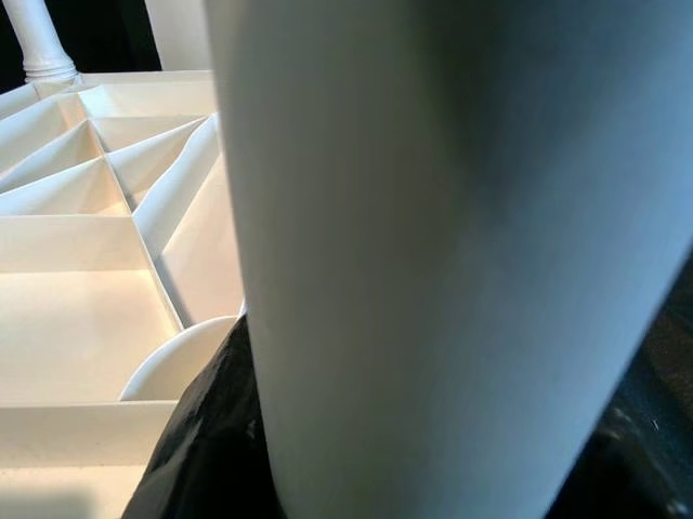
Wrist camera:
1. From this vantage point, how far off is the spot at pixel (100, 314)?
Estimated at 20.4 centimeters.
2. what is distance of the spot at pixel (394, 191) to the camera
The spot at pixel (394, 191) sits about 4.7 centimeters away.
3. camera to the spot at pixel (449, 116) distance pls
About 4.3 centimeters.
